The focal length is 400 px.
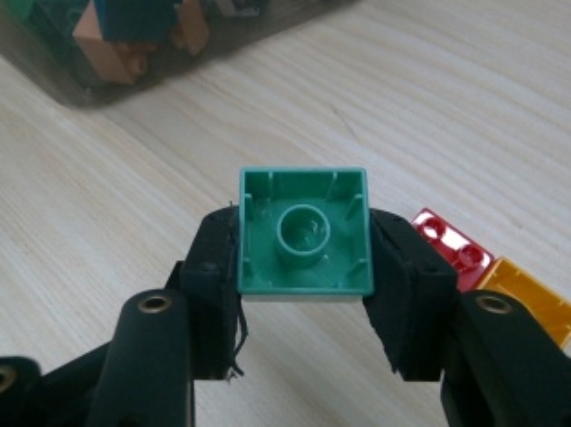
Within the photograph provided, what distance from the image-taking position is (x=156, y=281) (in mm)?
173

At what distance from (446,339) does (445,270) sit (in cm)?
1.3

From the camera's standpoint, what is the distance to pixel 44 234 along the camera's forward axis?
0.603ft

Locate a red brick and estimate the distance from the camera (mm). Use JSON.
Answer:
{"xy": [452, 245], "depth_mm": 152}

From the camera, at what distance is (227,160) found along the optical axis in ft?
0.635

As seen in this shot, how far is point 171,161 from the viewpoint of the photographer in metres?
0.195

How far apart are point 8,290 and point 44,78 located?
100mm

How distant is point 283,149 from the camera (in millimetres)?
194

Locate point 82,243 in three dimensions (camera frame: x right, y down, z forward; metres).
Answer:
(-0.096, 0.014, 0.181)

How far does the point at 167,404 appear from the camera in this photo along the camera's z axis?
0.049 metres

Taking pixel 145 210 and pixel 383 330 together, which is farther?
pixel 145 210

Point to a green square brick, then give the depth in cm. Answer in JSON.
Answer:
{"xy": [301, 234], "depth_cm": 10.0}

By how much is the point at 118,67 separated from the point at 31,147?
66mm

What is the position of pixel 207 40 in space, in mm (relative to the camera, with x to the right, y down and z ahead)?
(-40, -89, 200)

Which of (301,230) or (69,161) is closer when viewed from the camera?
(301,230)

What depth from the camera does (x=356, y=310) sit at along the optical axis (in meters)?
0.165

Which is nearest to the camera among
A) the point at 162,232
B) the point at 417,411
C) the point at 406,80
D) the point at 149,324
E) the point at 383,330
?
the point at 149,324

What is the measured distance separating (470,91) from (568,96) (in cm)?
4.6

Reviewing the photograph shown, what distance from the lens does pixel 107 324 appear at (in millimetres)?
167

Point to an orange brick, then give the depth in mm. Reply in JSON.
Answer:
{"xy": [539, 301], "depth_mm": 145}
